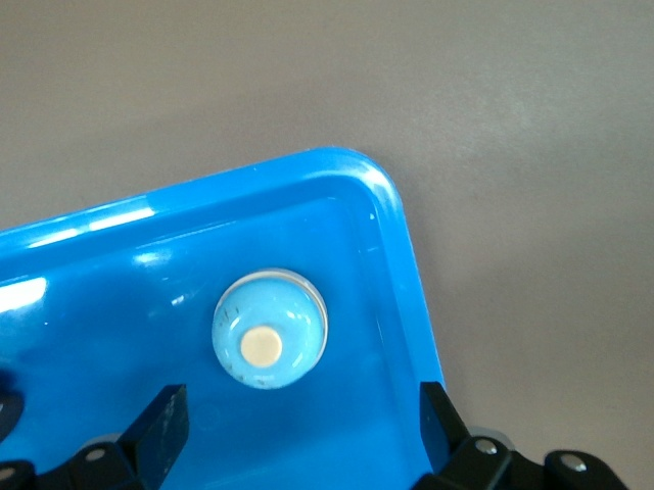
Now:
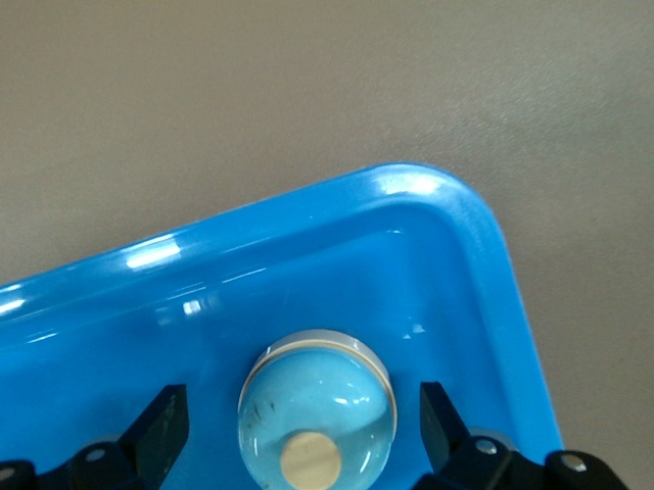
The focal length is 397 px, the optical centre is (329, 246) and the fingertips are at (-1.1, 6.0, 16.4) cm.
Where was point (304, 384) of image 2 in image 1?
[262, 299]
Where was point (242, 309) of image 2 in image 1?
[217, 252]
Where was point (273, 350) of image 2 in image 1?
[240, 280]
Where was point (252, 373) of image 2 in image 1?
[224, 295]
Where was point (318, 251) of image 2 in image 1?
[274, 211]
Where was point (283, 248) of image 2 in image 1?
[246, 205]
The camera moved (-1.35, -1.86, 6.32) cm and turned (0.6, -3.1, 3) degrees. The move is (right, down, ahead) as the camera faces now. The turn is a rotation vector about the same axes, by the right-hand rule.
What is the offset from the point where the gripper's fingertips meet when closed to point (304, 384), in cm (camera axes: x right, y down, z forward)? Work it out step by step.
In image 1: (262, 299)
Lens distortion: small
With the camera's turn undone = (262, 299) rotated by (-0.6, 3.1, -3) degrees = (287, 306)
Parallax in y = 306 − 384 = -78 px
Pixels from centre = 306 − 246 = 60 px
Depth = (focal length × move down − pixels from centre × move ahead) ÷ parallax = (397 × (-1.86) − 60 × 6.32) ÷ (-78) = (-738.42 − 379.2) ÷ (-78) = -1117.62 ÷ (-78) = 14.3 cm
Right of the camera = (x − centre x) × depth ÷ focal length = (304 − 329) × 14.3 ÷ 397 = -0.9 cm
Down from the camera = (y − centre y) × depth ÷ focal length = (384 − 246) × 14.3 ÷ 397 = 5.0 cm
Offset = (right, down, depth) − fingertips = (-0.9, 5.0, 14.3) − (-1.1, 6.0, 16.4) = (0.2, -1.0, -2.1) cm
Is that point where the fingertips would close? maybe
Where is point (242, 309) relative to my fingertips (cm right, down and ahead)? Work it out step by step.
In image 1: (217, 252)
Lens distortion: small
With the camera's turn undone = (217, 252) rotated by (-0.6, 3.1, -3) degrees = (240, 261)
Parallax in y = 261 − 309 = -48 px
Pixels from centre = 261 − 246 = 15 px
Depth = (focal length × move down − pixels from centre × move ahead) ÷ parallax = (397 × (-1.86) − 15 × 6.32) ÷ (-48) = (-738.42 − 94.8) ÷ (-48) = -833.22 ÷ (-48) = 17.4 cm
Right of the camera = (x − centre x) × depth ÷ focal length = (242 − 329) × 17.4 ÷ 397 = -3.8 cm
Down from the camera = (y − centre y) × depth ÷ focal length = (309 − 246) × 17.4 ÷ 397 = 2.8 cm
Offset = (right, down, depth) − fingertips = (-3.8, 2.8, 17.4) − (-1.1, 6.0, 16.4) = (-2.7, -3.2, 1.0) cm
Is that point where the fingertips would close? no
